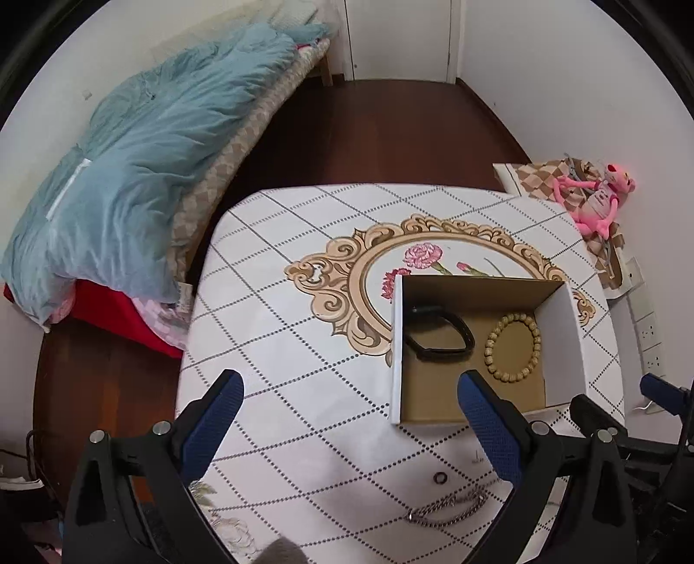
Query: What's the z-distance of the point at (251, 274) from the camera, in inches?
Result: 12.7 inches
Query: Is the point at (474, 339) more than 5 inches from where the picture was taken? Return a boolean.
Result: true
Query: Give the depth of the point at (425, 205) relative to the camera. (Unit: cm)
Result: 34.8 centimetres
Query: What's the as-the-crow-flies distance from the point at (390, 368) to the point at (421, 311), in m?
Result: 0.065 metres
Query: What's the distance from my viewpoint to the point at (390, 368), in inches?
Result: 10.1 inches
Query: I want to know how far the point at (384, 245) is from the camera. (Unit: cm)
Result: 32.4 centimetres
